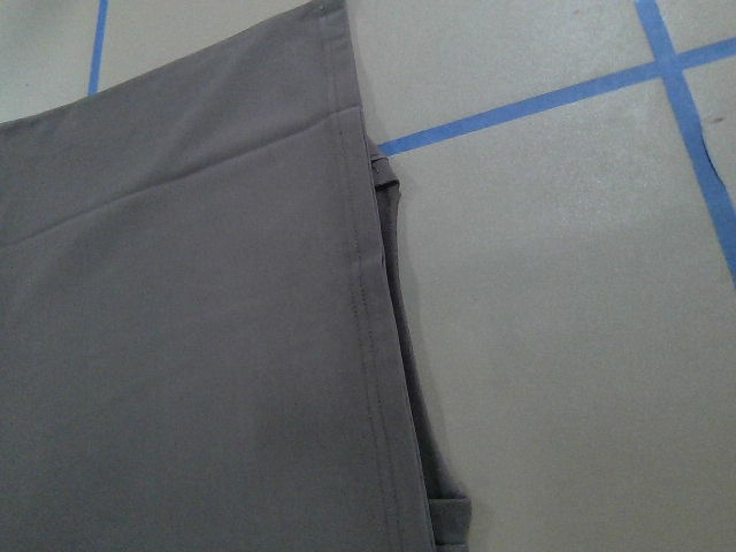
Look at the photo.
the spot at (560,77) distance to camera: 290 mm
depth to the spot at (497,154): 289 mm
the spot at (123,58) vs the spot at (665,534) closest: The spot at (665,534)
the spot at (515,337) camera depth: 255 mm
